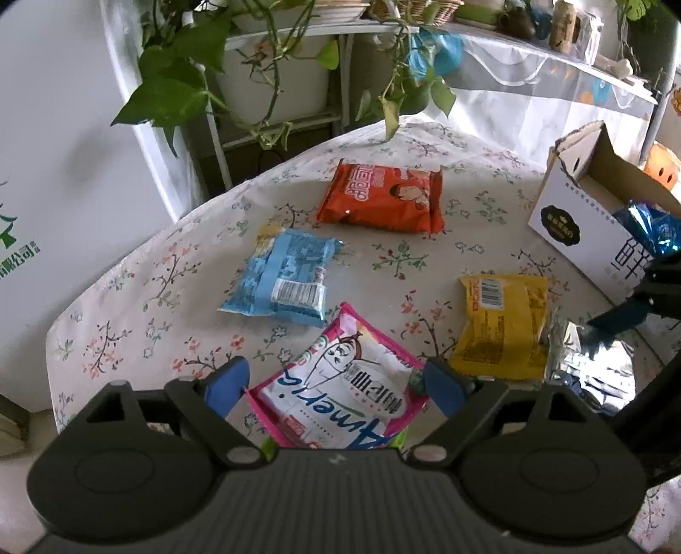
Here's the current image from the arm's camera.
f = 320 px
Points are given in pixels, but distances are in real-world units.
<question>distance the spot at (549,297) and the spot at (554,169)
A rough figure will do. Reply in plain English.</question>
<answer>The distance is about 4 inches.</answer>
<question>Is it more than 32 inches from the camera to the spot at (375,140)? Write 1 for yes and 0 for no.</question>
<answer>0</answer>
<question>What depth would a depth sensor at the camera report for the spot at (495,360)? A rough figure will do. Reply in plain English.</question>
<answer>6 inches or so.</answer>
<question>Calculate the distance from the spot at (375,140) to the spot at (336,486). A rough figure will do. Reply in plain English.</question>
<answer>My estimate is 15 inches.</answer>
<question>For this image, determine the depth of the spot at (336,486). A rough figure will do. Reply in plain English.</question>
<answer>Somewhere near 2 inches.</answer>
